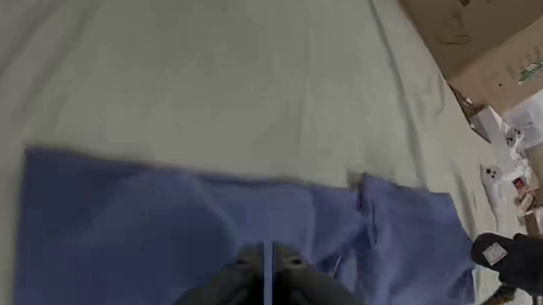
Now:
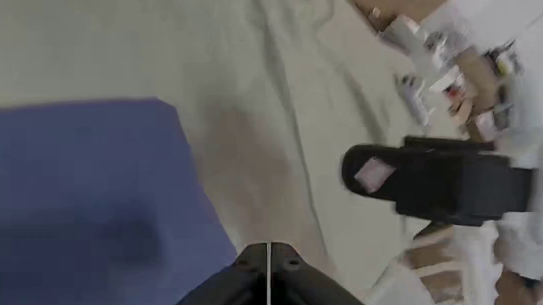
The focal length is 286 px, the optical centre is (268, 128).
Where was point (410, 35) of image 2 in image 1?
[496, 128]
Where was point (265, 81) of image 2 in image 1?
[412, 167]
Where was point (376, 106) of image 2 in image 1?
[469, 195]
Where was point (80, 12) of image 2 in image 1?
[303, 85]
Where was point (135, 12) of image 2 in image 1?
[337, 93]
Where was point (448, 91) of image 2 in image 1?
[517, 182]
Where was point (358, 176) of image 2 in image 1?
[484, 253]
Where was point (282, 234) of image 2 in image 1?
hidden
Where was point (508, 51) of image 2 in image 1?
out of view
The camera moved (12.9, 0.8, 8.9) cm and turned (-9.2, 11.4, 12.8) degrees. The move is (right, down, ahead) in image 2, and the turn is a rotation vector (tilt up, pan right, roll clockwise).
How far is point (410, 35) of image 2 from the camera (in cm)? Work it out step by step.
In image 1: (496, 128)
Lens distortion: too large to triangulate
Depth ≈ 91.0 cm
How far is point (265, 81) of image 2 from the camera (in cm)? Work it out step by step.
In image 1: (412, 167)
Lens distortion: too large to triangulate
Depth ≈ 31.5 cm
